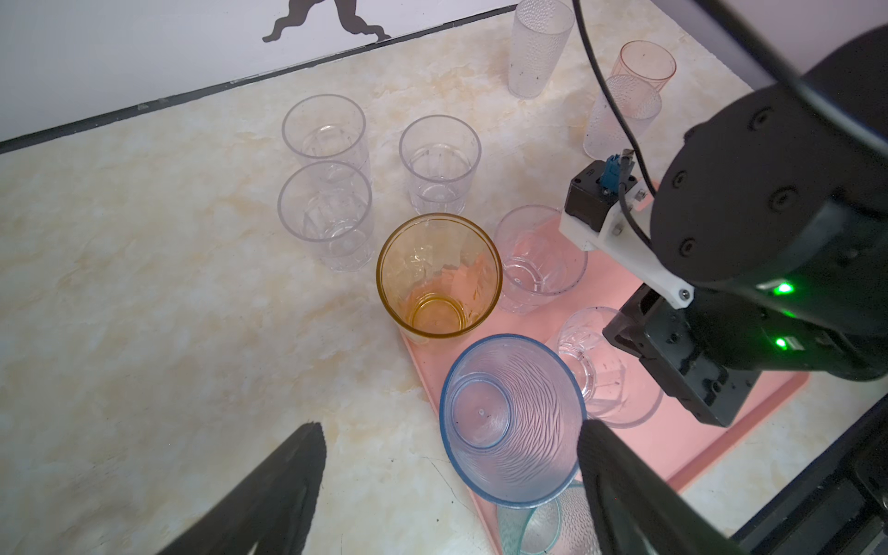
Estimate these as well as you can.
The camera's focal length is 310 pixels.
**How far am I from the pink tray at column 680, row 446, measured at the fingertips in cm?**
32.1

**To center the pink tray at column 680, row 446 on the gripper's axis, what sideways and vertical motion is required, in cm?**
22.4 to the right, 19.1 down

